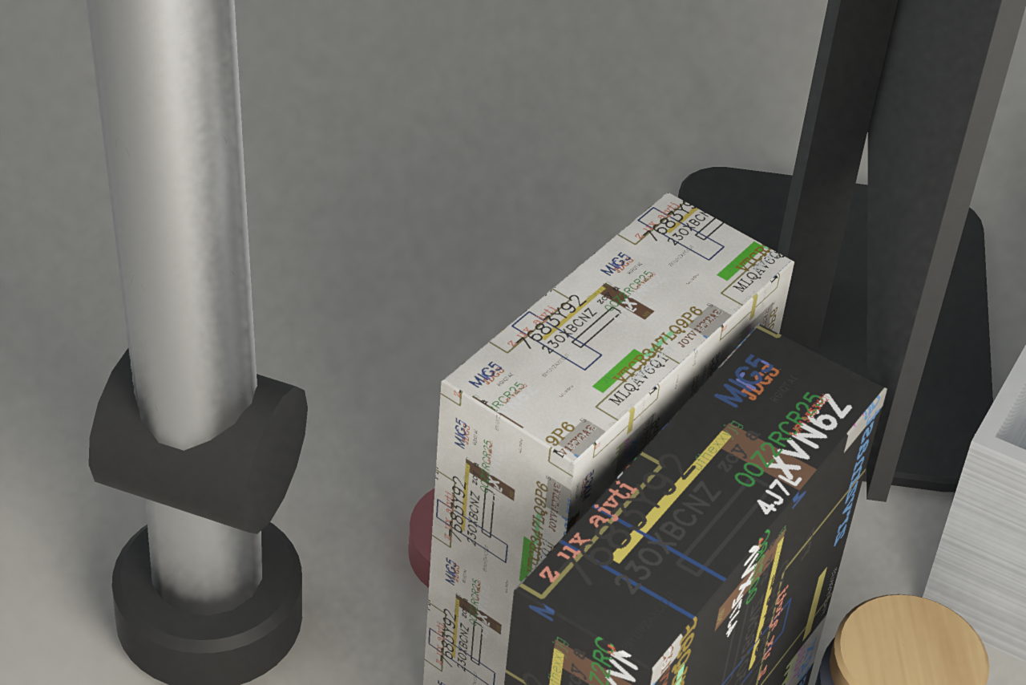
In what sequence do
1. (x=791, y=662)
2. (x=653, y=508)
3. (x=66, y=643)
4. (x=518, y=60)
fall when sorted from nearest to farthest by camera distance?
(x=653, y=508)
(x=791, y=662)
(x=66, y=643)
(x=518, y=60)

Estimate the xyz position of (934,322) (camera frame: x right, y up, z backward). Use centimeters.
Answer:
(15.5, 0.7, -80.6)

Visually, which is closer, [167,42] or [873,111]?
[167,42]

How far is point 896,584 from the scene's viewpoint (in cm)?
103.7

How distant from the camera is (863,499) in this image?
107.4 cm

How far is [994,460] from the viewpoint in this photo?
94.1 centimetres

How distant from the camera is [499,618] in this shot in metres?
0.885

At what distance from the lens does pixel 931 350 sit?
44.74 inches

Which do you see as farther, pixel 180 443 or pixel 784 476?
pixel 180 443

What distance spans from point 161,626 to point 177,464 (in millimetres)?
103

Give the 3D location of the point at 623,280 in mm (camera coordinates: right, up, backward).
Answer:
(44, 25, -865)

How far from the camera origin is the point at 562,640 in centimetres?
75.6

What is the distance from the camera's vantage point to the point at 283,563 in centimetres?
97.7

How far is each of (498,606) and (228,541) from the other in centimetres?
12.4

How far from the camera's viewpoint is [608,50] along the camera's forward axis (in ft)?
4.320

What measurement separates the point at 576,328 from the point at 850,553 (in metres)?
0.268

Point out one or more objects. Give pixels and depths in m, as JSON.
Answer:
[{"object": "monitor", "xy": [915, 220], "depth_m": 0.839}]

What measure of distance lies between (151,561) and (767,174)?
45.1cm
